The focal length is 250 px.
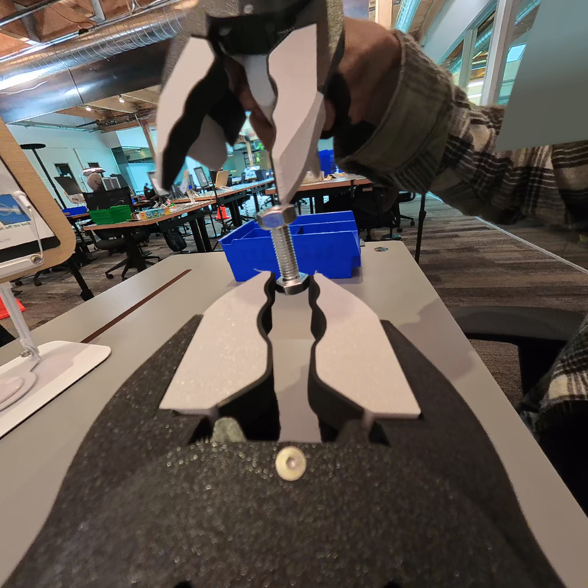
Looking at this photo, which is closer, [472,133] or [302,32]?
[302,32]

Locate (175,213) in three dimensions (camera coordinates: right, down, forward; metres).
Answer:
(-1.125, -0.763, 2.351)

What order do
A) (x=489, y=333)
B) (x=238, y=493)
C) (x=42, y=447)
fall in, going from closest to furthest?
(x=238, y=493)
(x=42, y=447)
(x=489, y=333)

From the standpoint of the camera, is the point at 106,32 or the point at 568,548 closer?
the point at 568,548

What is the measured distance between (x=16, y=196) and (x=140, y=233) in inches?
104.19

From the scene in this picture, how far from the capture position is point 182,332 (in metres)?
0.086

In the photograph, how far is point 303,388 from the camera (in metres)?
0.275

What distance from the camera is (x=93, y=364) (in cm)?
35.6

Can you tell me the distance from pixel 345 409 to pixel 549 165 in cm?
35.2

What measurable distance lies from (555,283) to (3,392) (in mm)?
2676

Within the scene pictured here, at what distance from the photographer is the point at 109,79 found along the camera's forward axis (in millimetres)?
3937

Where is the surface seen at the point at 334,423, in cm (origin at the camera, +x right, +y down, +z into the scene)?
(1.2, 3.8, 7.3)

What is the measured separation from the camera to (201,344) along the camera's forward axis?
0.265 ft

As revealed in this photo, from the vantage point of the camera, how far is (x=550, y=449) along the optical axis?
0.282 m

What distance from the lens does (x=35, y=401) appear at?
0.304m

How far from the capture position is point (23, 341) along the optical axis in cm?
36.4

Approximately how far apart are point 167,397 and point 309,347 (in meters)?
0.279

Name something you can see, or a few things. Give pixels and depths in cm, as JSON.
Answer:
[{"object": "grey table", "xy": [397, 302], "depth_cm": 40.9}, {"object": "blue bin", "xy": [321, 251], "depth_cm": 49.2}, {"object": "wood-framed board", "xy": [35, 222], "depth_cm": 33.1}, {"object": "silver bolt", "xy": [285, 254], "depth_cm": 12.2}, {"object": "black office chair", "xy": [525, 331], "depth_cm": 37.9}, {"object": "silver hex nut", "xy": [276, 219], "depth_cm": 11.1}]
